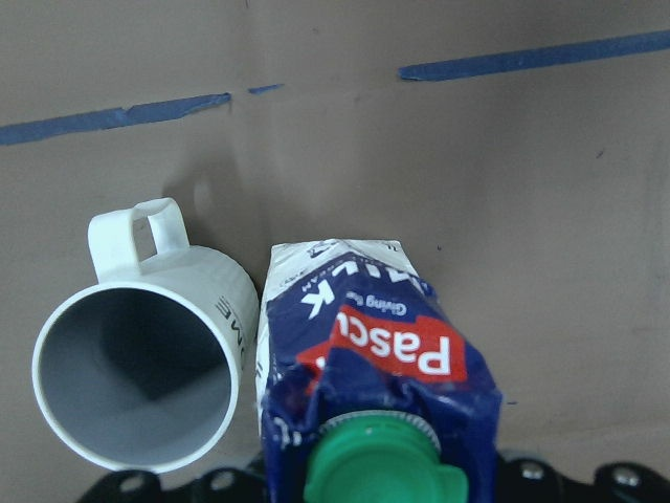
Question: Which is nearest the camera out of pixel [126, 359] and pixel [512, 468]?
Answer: Pixel [512, 468]

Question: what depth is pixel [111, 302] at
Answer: 9.4 in

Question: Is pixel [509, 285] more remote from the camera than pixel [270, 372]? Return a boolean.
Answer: True

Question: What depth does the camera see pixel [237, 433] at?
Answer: 12.1 in

